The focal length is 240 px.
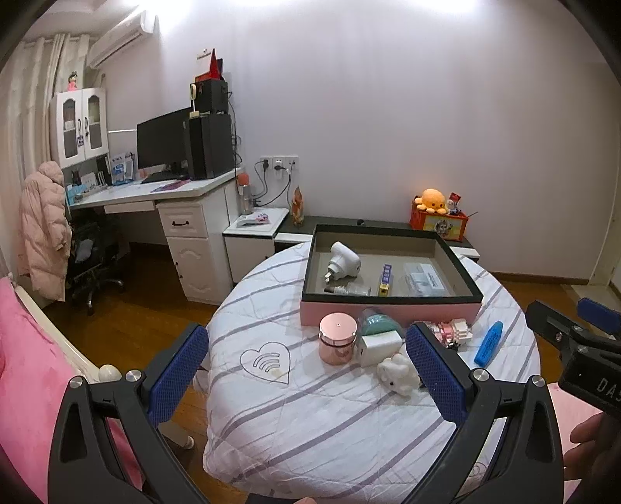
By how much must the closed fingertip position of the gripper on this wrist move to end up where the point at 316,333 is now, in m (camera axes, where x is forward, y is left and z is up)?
(0.193, -0.017, -0.074)

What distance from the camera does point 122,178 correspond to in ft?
5.141

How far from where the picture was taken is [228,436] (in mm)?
201

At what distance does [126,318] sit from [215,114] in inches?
54.66

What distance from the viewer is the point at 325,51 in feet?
3.327

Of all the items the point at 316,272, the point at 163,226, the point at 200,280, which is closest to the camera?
the point at 316,272

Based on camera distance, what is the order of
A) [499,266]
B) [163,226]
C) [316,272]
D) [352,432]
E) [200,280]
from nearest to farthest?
1. [352,432]
2. [316,272]
3. [163,226]
4. [200,280]
5. [499,266]

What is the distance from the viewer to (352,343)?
26.4 cm

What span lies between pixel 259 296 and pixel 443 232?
1242 mm

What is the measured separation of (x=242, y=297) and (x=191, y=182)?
1.060 meters

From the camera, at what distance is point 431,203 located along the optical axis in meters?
1.185

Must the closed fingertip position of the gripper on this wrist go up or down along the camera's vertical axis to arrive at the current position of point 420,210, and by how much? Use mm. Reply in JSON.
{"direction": "up", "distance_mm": 285}

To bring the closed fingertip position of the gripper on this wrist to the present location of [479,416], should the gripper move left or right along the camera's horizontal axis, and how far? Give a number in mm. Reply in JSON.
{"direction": "right", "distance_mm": 51}

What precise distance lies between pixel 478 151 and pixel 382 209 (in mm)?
796

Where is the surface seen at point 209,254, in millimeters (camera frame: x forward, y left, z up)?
(1194, 503, 2)

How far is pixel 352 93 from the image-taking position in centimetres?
113.4

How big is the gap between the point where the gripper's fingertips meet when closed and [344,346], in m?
0.154

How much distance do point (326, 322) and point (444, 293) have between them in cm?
20.7

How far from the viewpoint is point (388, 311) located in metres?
0.310

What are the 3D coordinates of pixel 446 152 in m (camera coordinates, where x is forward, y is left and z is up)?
(1.194, -0.881, 0.635)

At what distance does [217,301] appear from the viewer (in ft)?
4.486

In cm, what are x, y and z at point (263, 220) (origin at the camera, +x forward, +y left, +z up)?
(134.9, 23.5, 19.8)

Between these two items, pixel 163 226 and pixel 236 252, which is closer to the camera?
pixel 163 226

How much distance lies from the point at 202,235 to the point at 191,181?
1.090 feet

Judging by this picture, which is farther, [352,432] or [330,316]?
[330,316]

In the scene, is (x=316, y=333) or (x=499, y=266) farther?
(x=499, y=266)

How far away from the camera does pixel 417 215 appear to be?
1269 millimetres
